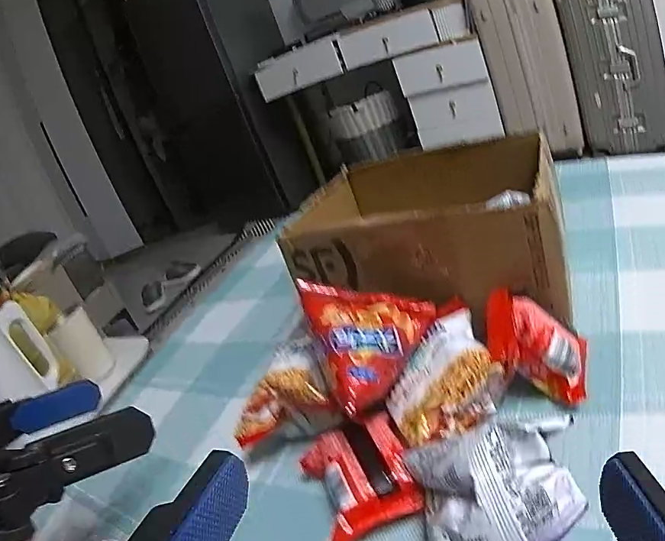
From where the picture was taken, the point at x=461, y=392 is about 261 mm away.
The z-distance from the camera to the point at x=635, y=217 is 419 mm.
The camera sees the point at x=591, y=475 at a depth of 213 mm.
In this image, the depth of the point at x=419, y=56 is roughly 2065 mm.
The camera sees the point at x=58, y=296 at a depth of 1401 mm.
